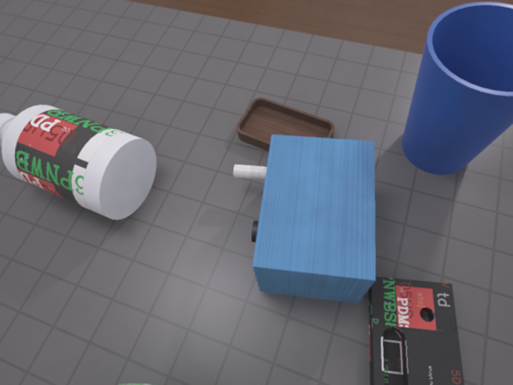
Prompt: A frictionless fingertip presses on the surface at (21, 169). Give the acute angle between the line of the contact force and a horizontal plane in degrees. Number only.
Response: 26

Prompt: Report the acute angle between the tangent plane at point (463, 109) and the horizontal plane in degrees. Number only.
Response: 84

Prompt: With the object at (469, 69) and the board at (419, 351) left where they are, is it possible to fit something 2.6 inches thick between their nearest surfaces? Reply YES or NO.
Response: YES.

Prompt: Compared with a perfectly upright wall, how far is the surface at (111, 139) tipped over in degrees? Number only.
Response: 66

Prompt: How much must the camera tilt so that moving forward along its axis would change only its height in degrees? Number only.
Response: 28

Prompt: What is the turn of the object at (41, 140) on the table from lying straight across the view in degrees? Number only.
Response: 24

